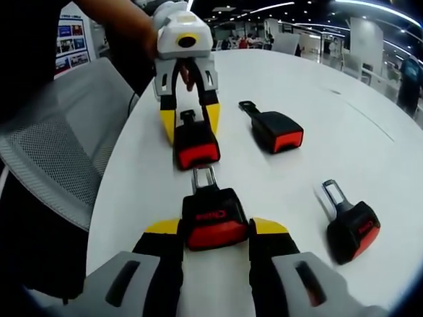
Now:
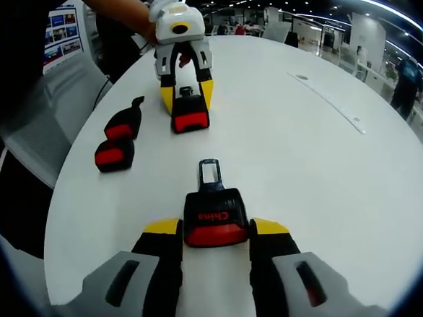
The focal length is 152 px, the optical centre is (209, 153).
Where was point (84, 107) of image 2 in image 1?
[109, 122]
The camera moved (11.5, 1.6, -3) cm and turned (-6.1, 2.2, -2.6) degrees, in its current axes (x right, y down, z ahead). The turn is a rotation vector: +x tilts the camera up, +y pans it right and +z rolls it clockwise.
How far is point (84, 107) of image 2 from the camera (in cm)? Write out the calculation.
Same point in image 1: (109, 122)
Lens distortion: too large to triangulate
Depth ≈ 31.5 cm
